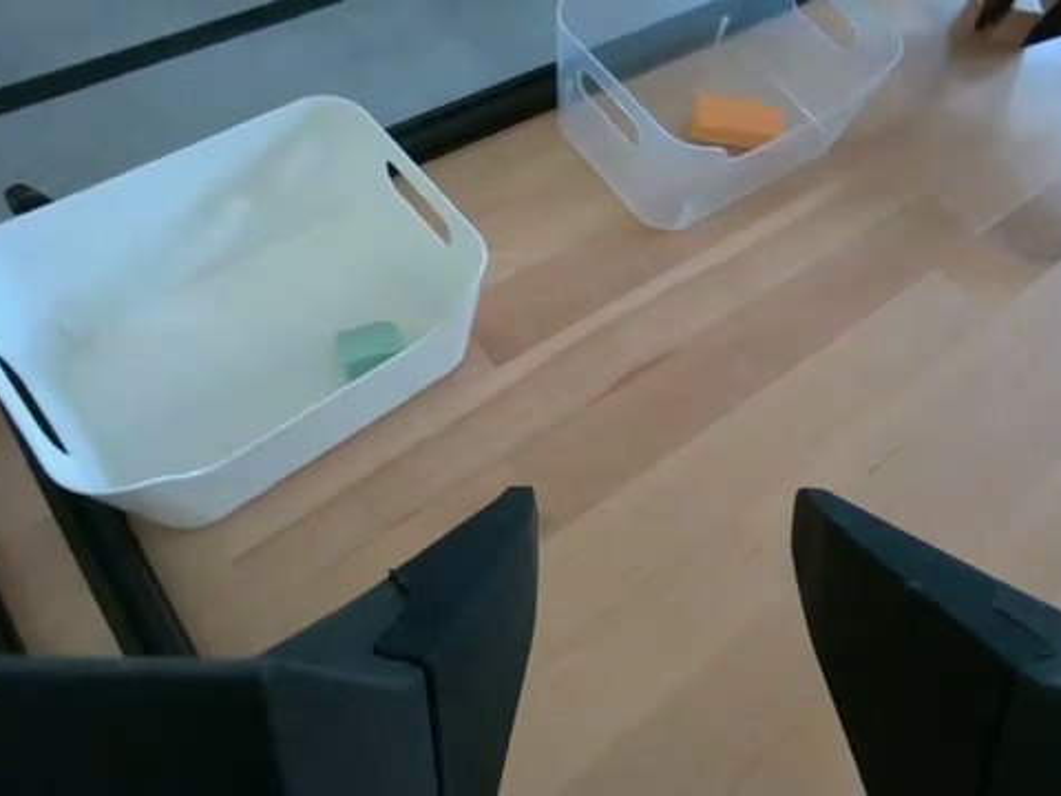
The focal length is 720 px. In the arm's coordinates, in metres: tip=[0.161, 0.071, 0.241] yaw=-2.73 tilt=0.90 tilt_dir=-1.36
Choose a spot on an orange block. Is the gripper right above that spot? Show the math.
Orange block: at (737, 118)
Going straight down, the gripper lands at: (483, 718)
Offset right in the picture: about 0.137 m
Offset up in the picture: about 0.376 m
Picture right, in the arm's axes = (cos(yaw), sin(yaw)) = (cos(-2.73), sin(-2.73)) = (-0.916, -0.400)
Picture up, in the arm's axes = (-sin(yaw), cos(yaw)) = (0.400, -0.916)
Move = offset right * picture right + offset up * picture up = 0.137 * (-0.916, -0.400) + 0.376 * (0.400, -0.916) = (0.025, -0.399) m
New position = tip + move = (0.161, 0.071) + (0.025, -0.399) = (0.186, -0.328) m
Distance to move = sqrt(0.025^2 + (-0.399)^2) = 0.400 m
Lined up (within 0.02 m)? 0.400 >= 0.02, so no
